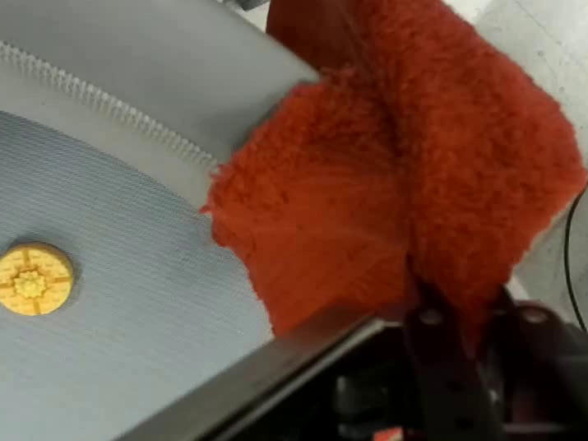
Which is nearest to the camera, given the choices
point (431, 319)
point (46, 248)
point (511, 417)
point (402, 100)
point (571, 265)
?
point (511, 417)

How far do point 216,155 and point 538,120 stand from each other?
0.093m

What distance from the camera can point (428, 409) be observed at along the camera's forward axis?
0.309 feet

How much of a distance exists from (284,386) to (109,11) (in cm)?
10.3

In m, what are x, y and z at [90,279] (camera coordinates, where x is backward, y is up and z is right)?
(-0.649, -0.062, -0.211)

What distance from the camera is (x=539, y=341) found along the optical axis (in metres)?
0.118

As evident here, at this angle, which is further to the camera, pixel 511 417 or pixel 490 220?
pixel 490 220

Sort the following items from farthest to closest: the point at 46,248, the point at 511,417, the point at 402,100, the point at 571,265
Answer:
1. the point at 571,265
2. the point at 46,248
3. the point at 402,100
4. the point at 511,417

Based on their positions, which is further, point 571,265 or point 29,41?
point 571,265

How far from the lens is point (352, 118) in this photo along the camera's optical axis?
16.2 cm

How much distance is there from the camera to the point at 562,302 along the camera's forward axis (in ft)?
3.926

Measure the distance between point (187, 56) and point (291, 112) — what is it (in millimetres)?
30

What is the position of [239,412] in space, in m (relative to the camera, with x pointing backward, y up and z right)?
(-0.099, -0.031, -0.009)

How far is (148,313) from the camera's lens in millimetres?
666

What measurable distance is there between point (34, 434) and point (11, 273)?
19.8 centimetres

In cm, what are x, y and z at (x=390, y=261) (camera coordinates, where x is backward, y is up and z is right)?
(-15.7, -1.1, 2.5)

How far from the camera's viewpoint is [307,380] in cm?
10.8

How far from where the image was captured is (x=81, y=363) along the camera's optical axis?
0.672 m

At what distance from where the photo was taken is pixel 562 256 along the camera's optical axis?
1.167 meters

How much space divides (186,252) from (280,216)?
1.646 ft

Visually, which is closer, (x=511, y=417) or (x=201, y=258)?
(x=511, y=417)

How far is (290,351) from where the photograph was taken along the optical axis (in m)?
0.115

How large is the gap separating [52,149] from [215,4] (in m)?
0.509
